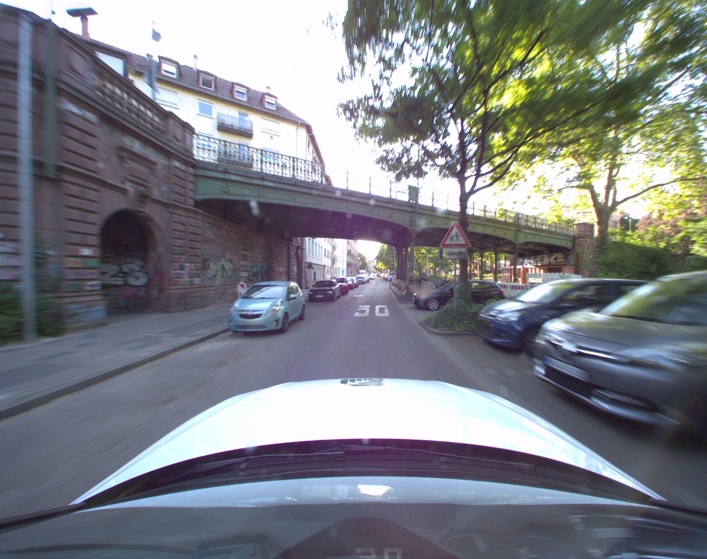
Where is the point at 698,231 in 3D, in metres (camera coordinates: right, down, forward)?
(14.05, -1.91, 10.92)

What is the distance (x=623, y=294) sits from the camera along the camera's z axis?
3.82m

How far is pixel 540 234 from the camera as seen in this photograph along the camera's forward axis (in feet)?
90.8

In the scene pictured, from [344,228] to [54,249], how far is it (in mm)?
17884

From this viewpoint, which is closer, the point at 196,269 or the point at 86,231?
the point at 86,231

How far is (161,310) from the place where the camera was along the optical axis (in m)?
10.2

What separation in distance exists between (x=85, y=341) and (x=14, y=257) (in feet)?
8.60

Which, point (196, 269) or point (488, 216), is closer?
point (196, 269)

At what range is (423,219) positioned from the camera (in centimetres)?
1873

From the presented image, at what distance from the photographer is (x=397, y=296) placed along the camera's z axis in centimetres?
1860

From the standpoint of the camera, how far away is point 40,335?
6.21 m

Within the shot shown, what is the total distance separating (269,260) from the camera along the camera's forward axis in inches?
763

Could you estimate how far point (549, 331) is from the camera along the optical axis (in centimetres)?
348

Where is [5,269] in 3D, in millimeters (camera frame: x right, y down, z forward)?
(-8238, -188, 6180)

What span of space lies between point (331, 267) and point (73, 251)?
144 ft

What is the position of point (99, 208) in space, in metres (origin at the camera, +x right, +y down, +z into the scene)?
(-7.52, -1.99, 7.67)

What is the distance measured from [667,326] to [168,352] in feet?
26.1

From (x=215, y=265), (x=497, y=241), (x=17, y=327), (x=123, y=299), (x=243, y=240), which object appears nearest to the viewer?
(x=17, y=327)

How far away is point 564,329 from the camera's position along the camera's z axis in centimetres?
328

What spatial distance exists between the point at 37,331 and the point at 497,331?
33.3 ft

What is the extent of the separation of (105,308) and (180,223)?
423 centimetres

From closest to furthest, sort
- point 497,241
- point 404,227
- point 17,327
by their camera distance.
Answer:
point 17,327 → point 404,227 → point 497,241

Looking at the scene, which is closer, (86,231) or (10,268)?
(10,268)
